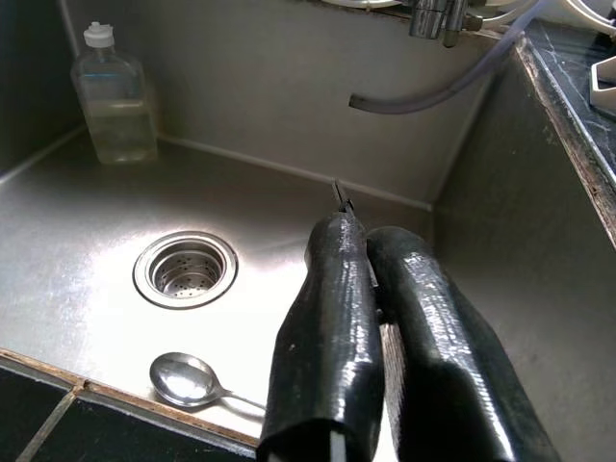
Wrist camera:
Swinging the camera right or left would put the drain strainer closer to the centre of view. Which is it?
left
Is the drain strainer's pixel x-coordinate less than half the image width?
yes
